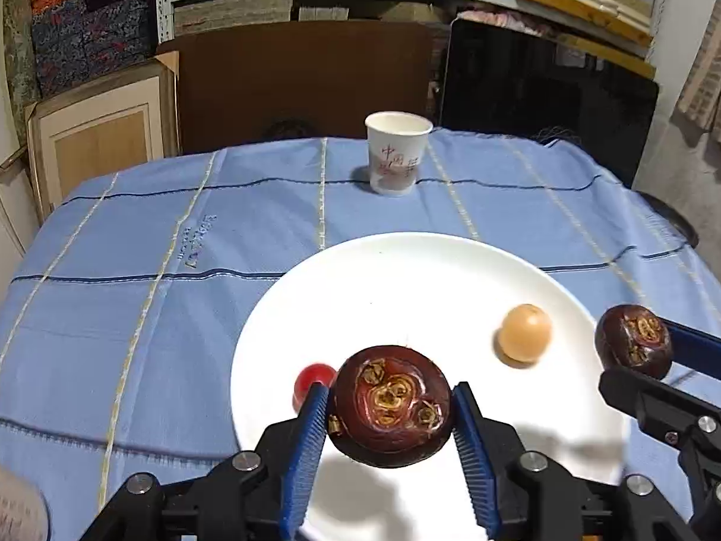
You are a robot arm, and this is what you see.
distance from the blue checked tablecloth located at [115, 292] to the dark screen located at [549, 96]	53.1 in
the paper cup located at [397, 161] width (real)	2.4 in
